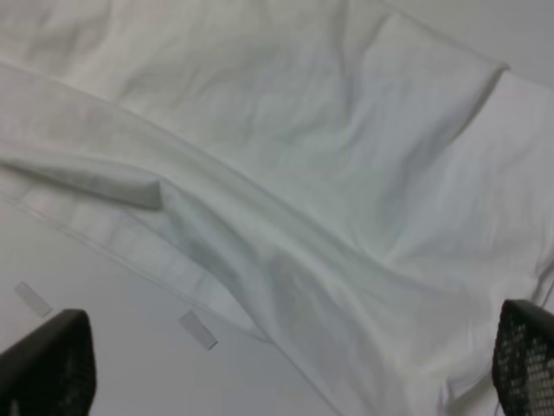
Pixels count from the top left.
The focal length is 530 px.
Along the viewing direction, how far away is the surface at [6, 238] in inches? 14.9
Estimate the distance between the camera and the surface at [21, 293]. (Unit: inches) 14.9
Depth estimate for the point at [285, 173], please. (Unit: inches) 14.1
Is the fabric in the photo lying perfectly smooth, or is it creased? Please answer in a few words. Creased, with several folds
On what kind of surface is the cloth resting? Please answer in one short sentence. The cloth is resting on a flat, light-coloured surface.
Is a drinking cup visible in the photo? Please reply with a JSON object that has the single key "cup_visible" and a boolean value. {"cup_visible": false}
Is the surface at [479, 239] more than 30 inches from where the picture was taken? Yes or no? no
